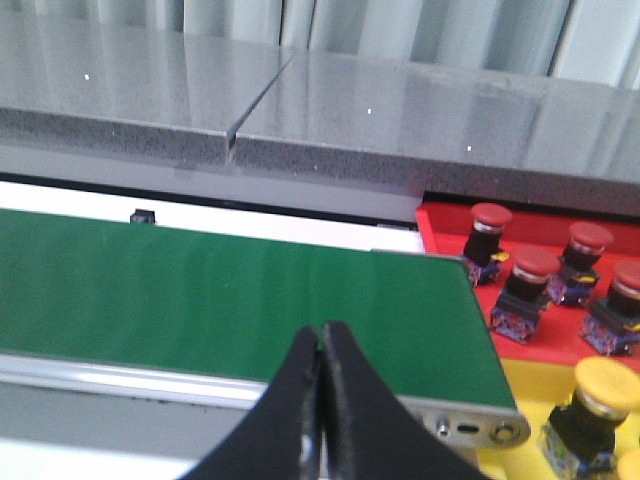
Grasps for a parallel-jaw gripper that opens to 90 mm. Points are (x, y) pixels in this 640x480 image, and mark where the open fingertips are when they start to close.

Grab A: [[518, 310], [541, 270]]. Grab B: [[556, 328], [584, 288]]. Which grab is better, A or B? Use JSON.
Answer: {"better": "A", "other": "misses"}

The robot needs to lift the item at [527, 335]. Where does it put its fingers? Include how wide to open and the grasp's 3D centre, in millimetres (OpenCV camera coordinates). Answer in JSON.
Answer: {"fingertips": [[488, 291], [561, 285]], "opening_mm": 69, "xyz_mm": [171, 49, 405]}

